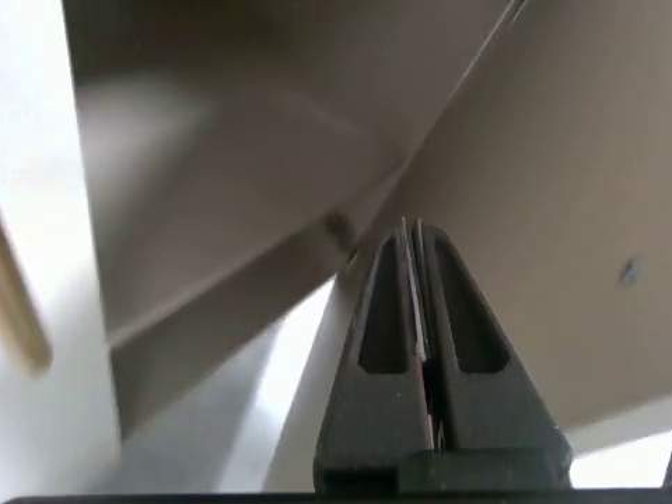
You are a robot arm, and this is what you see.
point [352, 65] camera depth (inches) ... 20.7
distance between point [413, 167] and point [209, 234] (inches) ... 9.8
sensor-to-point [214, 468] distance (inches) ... 25.8
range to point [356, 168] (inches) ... 19.7
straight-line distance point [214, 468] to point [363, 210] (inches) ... 16.4
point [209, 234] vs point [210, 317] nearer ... point [209, 234]
